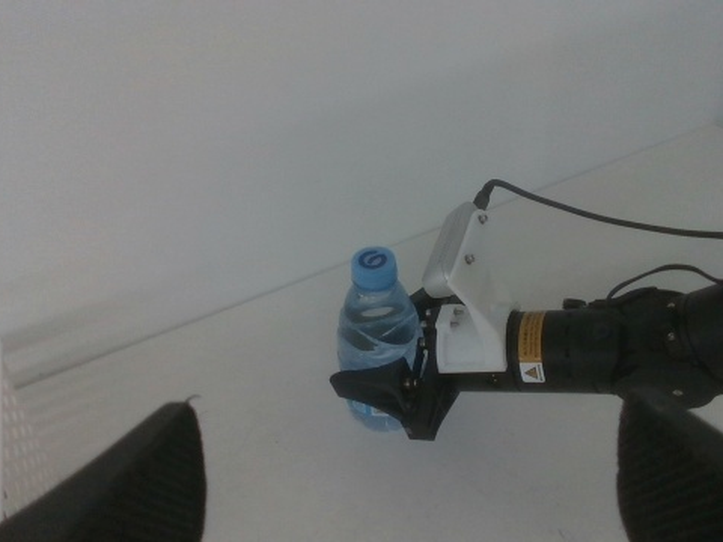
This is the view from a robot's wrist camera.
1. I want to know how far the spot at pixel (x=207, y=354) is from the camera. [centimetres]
approx. 66.7 centimetres
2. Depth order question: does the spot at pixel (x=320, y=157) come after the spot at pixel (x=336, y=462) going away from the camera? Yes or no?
yes
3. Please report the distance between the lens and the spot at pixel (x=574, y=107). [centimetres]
approx. 75.5 centimetres
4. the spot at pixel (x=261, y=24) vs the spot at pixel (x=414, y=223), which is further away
the spot at pixel (x=414, y=223)
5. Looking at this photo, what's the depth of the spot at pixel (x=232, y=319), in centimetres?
approx. 69.9 centimetres
